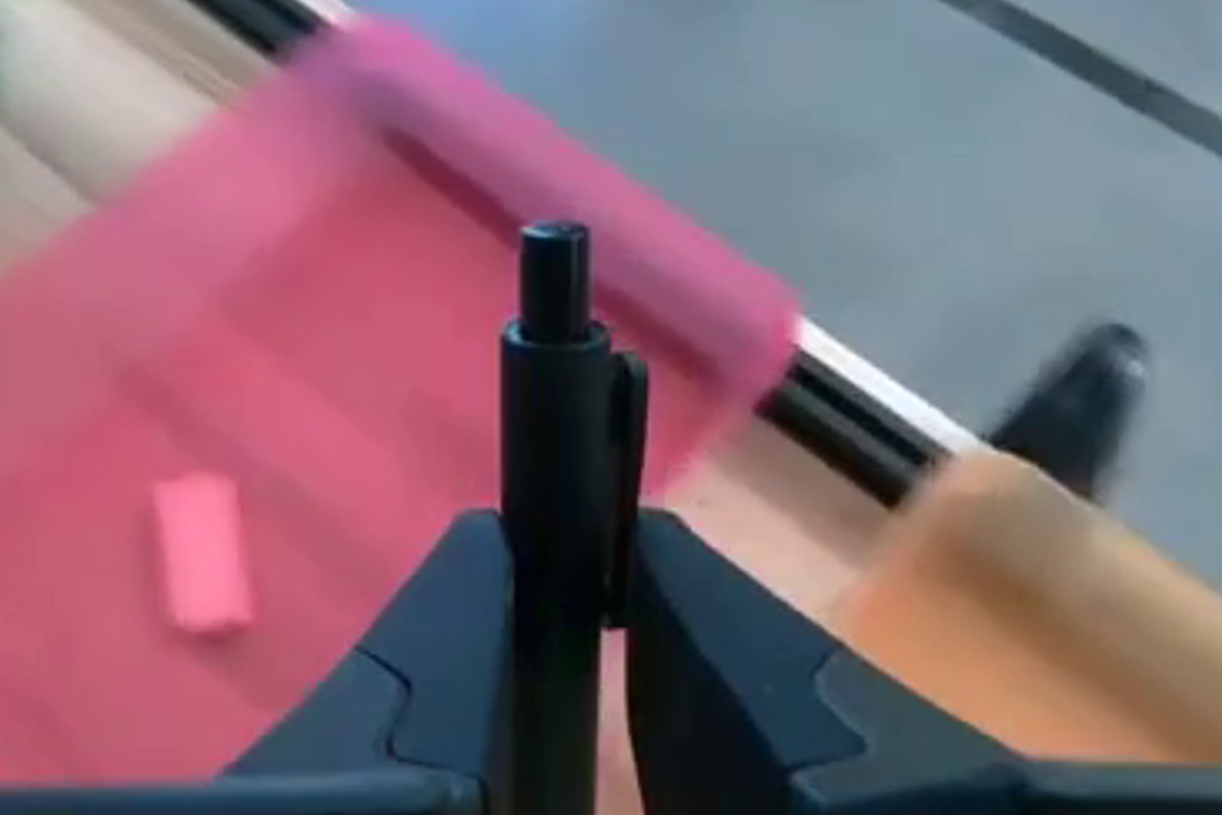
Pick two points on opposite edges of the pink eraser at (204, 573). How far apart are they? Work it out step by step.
Real size ~ 5.3 cm
Edges: (192, 475), (213, 634)
Apparent size = sqrt((213 - 192)**2 + (634 - 475)**2) = 160 px
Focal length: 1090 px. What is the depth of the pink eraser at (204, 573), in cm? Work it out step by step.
Distance from the camera = focal length * real size / apparent size = 1090 * 5.3 / 160 = 36.1 cm
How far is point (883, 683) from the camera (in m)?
0.071
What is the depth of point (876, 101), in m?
1.651
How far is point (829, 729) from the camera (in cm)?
6.5
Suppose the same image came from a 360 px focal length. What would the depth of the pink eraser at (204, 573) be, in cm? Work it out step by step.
Distance from the camera = focal length * real size / apparent size = 360 * 5.3 / 160 = 11.9 cm
